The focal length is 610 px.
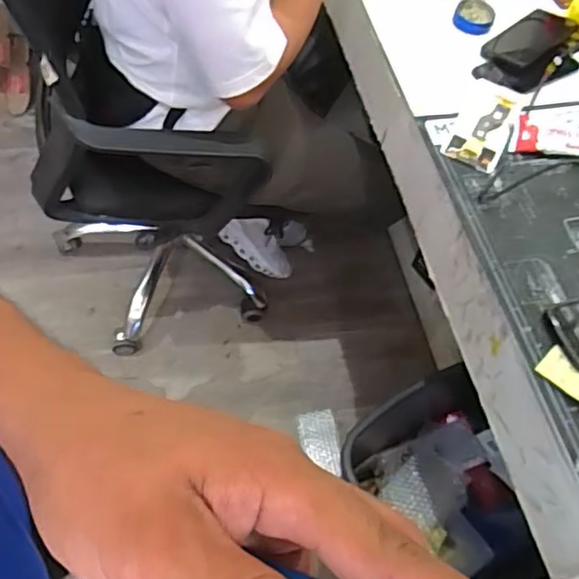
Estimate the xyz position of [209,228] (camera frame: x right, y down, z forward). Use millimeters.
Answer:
(-144, -108, 1071)

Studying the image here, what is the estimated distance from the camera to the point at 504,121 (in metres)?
0.817

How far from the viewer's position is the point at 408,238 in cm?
144.0

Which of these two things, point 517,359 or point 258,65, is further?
point 258,65

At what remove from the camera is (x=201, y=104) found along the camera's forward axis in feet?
3.110

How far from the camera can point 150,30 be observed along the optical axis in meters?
0.838

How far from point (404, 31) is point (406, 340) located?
0.793m

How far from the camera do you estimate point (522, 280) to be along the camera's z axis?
0.712 meters

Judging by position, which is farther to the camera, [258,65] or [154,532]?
[258,65]

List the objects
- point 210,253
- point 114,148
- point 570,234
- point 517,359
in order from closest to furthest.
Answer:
1. point 517,359
2. point 570,234
3. point 114,148
4. point 210,253

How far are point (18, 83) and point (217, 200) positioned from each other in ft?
3.284

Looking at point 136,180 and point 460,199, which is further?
point 136,180

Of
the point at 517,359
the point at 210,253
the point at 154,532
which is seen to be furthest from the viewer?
the point at 210,253

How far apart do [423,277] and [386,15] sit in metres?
0.678

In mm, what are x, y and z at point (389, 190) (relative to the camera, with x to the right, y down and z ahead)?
(168, -170, 1054)

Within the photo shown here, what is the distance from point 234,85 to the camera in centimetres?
81.5

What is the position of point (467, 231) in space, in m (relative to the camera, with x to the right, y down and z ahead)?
(0.213, -0.070, 0.753)

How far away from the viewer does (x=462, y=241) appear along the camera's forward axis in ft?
2.493

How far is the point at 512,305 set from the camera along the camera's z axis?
69.0 centimetres

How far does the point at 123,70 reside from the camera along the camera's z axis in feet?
3.078

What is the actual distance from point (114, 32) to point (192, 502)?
0.865m

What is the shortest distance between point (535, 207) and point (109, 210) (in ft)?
2.263
